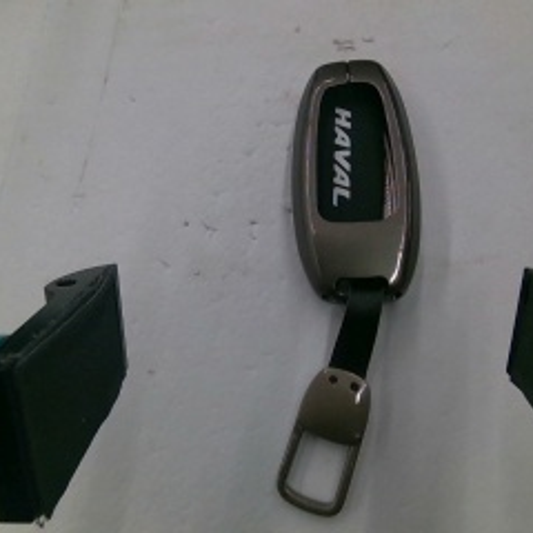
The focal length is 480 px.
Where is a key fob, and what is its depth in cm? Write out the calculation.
Position in the image: (356, 178)
Edges: (294, 182), (416, 177)
Size in pixels = sqrt((416 - 294)^2 + (182 - 177)^2) = 122 px
Actual size: about 4.0 cm
Depth = focal length * actual size / size in pixels = 480 * 4.0 / 122 = 15.7 cm
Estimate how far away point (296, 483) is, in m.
0.153
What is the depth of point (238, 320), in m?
0.170
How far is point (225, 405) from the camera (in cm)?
16.3
